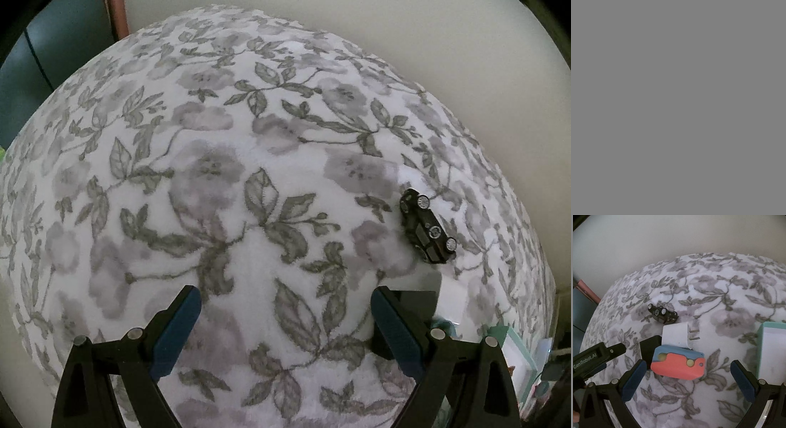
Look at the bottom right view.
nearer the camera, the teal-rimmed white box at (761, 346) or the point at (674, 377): the teal-rimmed white box at (761, 346)
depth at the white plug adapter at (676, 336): 0.147 m
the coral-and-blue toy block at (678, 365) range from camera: 0.118 m
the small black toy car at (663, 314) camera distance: 0.174 m
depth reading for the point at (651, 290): 0.288 m
